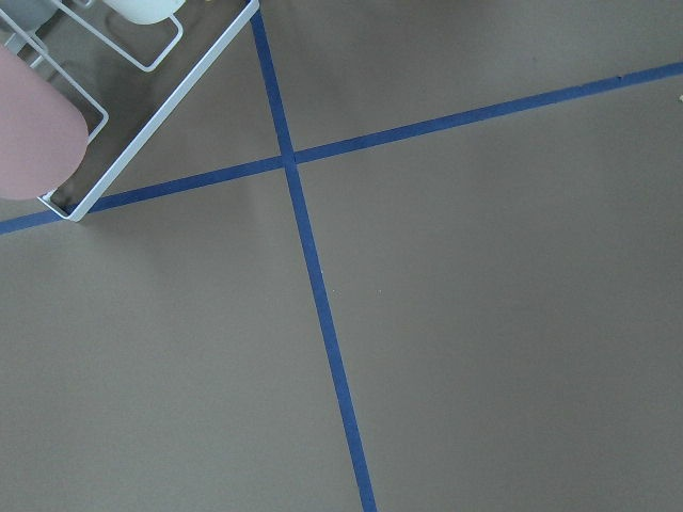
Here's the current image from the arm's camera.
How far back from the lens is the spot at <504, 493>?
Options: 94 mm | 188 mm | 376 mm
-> 376 mm
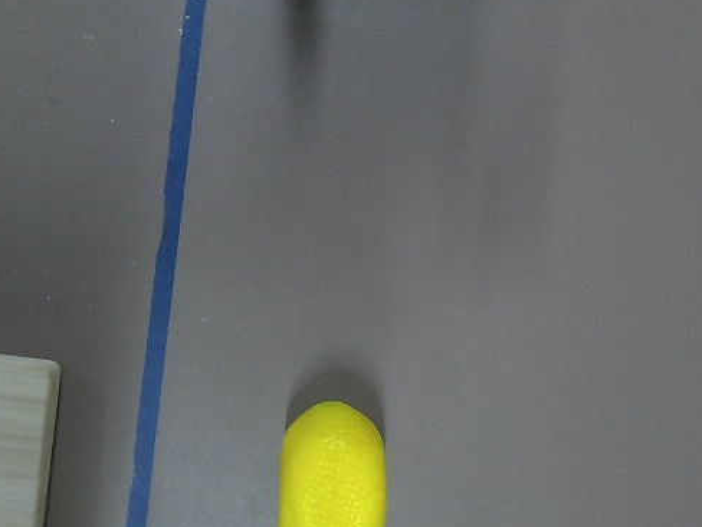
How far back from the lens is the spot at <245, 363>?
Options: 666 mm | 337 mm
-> 337 mm
